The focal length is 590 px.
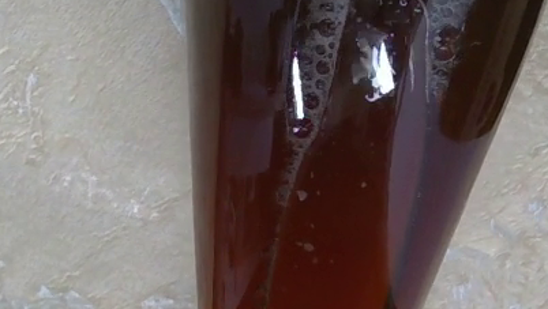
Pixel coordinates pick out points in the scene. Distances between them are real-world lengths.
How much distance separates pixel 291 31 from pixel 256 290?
0.044 meters

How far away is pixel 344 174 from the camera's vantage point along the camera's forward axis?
95 millimetres

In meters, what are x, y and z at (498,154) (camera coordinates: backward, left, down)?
(-0.203, -0.079, 0.000)

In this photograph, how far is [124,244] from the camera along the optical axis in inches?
7.98

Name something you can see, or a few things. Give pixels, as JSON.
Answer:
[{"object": "amber glass", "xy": [349, 119]}]

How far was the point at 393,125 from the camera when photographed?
94 millimetres

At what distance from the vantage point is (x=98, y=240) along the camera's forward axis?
202 millimetres

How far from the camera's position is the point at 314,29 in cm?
8.8

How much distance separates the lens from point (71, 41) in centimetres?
18.4

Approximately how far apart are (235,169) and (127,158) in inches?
4.16

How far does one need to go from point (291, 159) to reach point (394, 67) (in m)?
0.022

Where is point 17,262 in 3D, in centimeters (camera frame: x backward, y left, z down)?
(-20.2, 8.6, 3.6)

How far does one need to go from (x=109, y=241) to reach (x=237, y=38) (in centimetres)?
13.1

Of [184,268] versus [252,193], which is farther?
[184,268]

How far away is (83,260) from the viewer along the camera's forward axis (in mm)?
204

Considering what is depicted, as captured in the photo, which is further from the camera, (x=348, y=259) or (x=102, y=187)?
(x=102, y=187)

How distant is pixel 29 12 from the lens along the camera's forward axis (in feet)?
0.592
